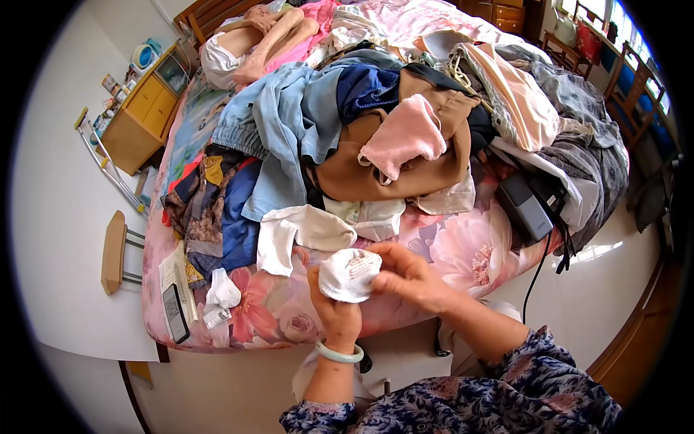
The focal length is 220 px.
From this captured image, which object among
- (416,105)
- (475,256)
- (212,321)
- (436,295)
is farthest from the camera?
(212,321)

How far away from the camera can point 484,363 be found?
25.1cm

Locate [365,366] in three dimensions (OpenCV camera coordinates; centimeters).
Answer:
(6.0, 59.2, 68.9)

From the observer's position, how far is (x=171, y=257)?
512 mm

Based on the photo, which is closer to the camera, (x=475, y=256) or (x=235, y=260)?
(x=475, y=256)

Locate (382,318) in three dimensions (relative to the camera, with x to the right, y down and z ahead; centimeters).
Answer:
(5.5, 17.9, 33.6)

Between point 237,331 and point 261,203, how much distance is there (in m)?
0.28

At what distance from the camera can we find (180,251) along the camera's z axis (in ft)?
1.65

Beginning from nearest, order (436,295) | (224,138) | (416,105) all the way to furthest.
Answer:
(436,295), (416,105), (224,138)

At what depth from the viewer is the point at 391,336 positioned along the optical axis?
732mm

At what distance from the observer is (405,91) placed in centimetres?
32.2

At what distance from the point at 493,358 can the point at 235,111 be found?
709 millimetres

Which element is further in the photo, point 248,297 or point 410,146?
point 248,297

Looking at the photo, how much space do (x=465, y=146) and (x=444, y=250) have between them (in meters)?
0.18

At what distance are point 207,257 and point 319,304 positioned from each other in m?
0.29

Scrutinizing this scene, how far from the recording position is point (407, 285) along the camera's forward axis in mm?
252

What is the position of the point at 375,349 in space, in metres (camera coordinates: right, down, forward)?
(0.102, 0.541, 0.737)

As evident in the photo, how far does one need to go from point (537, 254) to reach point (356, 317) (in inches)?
13.85

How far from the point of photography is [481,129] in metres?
0.33

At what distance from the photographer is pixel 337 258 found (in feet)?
0.90

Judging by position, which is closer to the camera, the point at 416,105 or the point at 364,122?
the point at 416,105

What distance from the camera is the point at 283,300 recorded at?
374mm

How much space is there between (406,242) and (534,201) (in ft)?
0.82
